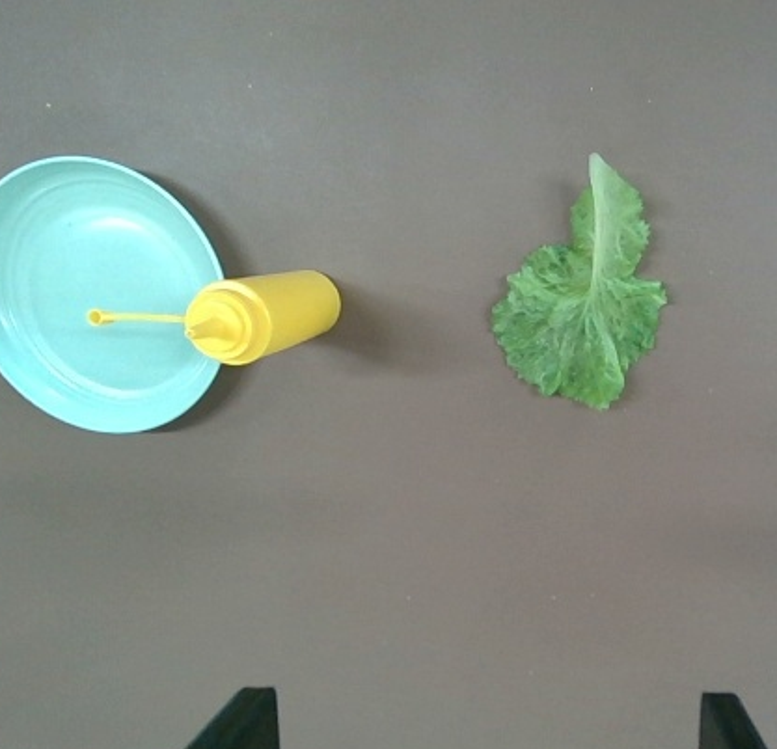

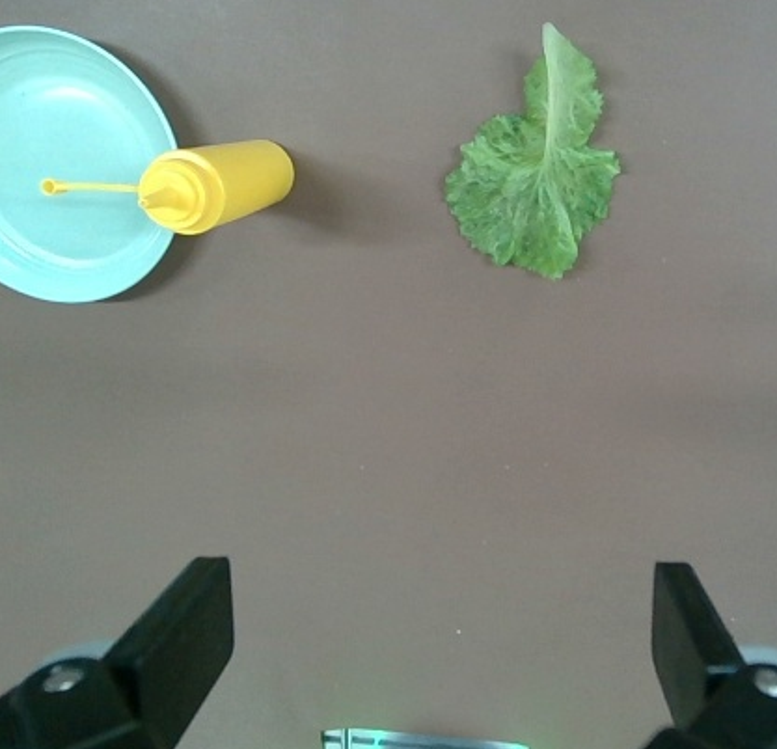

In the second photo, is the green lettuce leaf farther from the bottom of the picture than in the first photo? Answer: yes
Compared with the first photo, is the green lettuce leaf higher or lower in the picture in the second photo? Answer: higher
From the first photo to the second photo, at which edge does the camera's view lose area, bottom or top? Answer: top
